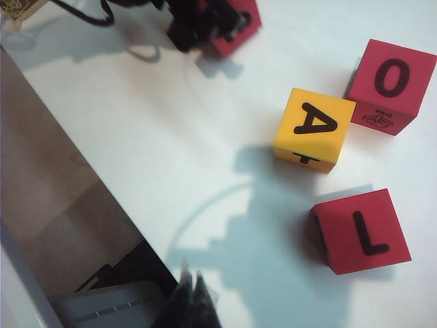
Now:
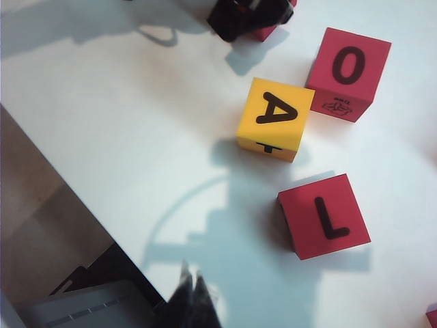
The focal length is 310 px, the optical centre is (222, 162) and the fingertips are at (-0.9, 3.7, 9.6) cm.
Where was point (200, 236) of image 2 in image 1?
[223, 242]
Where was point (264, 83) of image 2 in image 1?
[303, 94]
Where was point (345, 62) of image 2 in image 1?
[388, 75]
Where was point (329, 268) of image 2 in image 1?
[364, 283]
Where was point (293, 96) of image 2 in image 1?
[333, 107]
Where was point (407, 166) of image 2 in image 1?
out of view
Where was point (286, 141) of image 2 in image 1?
[324, 152]
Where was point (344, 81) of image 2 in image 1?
[387, 94]
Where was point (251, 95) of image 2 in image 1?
[289, 105]
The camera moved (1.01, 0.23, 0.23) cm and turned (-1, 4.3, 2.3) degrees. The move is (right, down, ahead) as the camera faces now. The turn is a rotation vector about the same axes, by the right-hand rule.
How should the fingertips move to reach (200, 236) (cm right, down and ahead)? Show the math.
In image 1: (223, 242)
Lens distortion: small
With the camera's turn undone = (223, 242) rotated by (1, -4.3, -2.3) degrees = (203, 237)
Disparity in x = 203 − 200 = 3 px, too small to triangulate
Estimated depth ≈ 28.4 cm
Right of the camera = (x − centre x) × depth ÷ focal length = (200 − 222) × 28.4 ÷ 310 = -2.0 cm
Down from the camera = (y − centre y) × depth ÷ focal length = (236 − 162) × 28.4 ÷ 310 = 6.8 cm
Offset = (right, down, depth) − fingertips = (-2.0, 6.8, 28.4) − (-0.9, 3.7, 9.6) = (-1.1, 3.1, 18.8) cm
Would the fingertips close on that exact spot? no
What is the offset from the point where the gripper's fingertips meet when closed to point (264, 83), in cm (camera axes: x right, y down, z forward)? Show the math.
In image 1: (303, 94)
Lens distortion: small
With the camera's turn undone = (303, 94) rotated by (1, -4.3, -2.3) degrees = (276, 87)
Disparity in x = 276 − 264 = 12 px
Pixels from centre = 276 − 222 = 54 px
Depth = (focal length × move right − pixels from centre × move ahead) ÷ disparity = (310 × 1.01 − 54 × 0.23) ÷ 12 = (313.1 − 12.42) ÷ 12 = 300.68 ÷ 12 = 25.1 cm
Right of the camera = (x − centre x) × depth ÷ focal length = (264 − 222) × 25.1 ÷ 310 = 3.4 cm
Down from the camera = (y − centre y) × depth ÷ focal length = (83 − 162) × 25.1 ÷ 310 = -6.4 cm
Offset = (right, down, depth) − fingertips = (3.4, -6.4, 25.1) − (-0.9, 3.7, 9.6) = (4.3, -10.1, 15.5) cm
Would the fingertips close on that exact spot? no
